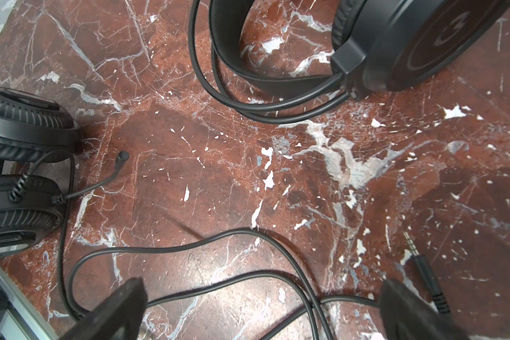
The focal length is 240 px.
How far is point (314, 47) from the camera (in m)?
0.22
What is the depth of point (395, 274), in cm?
16.0
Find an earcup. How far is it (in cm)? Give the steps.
Location: (5, 124)
Opposite edges: (7, 160), (19, 91)
Apparent span = √((19 - 7)² + (160 - 91)²) = 70 px
Physical span ≈ 6.8 cm
Depth = focal length · physical span / apparent span = 240 · 6.8 / 70 = 23.3 cm
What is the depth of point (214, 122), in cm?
23.7
